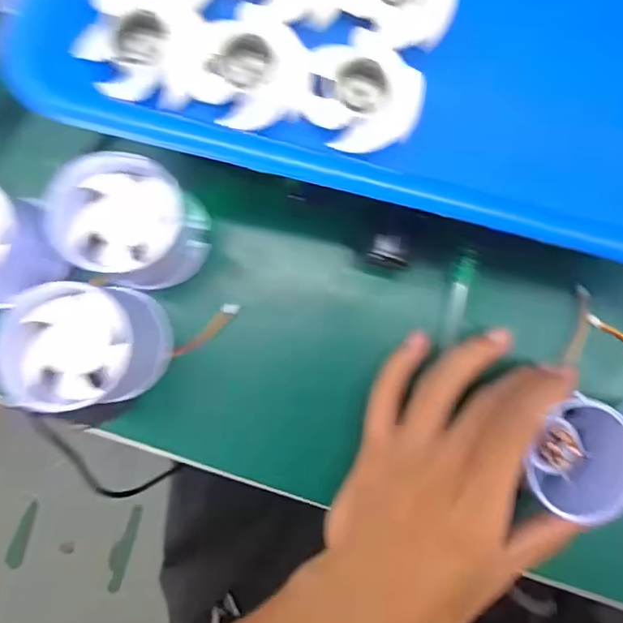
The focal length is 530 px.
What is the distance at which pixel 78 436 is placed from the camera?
284 millimetres

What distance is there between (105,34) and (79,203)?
72 mm

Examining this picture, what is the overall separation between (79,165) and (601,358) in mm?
273

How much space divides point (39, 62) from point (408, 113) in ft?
0.453

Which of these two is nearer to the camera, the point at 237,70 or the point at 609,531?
the point at 237,70

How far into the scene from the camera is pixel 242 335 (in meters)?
0.312

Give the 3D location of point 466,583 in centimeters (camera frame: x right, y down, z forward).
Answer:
(6.8, 11.6, 23.1)

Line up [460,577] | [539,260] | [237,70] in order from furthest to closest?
1. [539,260]
2. [460,577]
3. [237,70]

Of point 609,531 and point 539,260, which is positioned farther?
point 609,531

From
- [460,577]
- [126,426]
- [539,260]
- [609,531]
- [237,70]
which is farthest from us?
[609,531]

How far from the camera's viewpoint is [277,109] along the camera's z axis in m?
0.203

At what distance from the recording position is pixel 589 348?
10.69 inches

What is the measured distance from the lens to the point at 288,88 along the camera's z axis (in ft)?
0.653

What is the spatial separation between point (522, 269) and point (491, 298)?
23 millimetres

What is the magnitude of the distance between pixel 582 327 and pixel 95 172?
0.819 feet

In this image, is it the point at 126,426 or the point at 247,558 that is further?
the point at 247,558

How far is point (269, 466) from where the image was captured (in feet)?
1.054

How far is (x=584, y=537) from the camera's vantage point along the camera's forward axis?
1.202 ft

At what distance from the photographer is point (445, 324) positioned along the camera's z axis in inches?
10.21

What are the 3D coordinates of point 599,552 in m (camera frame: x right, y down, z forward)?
(0.199, 0.164, 0.357)

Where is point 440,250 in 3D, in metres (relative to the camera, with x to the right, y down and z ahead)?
(0.065, -0.031, 0.254)

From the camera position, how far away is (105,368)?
0.791 feet

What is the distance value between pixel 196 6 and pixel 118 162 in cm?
7.5
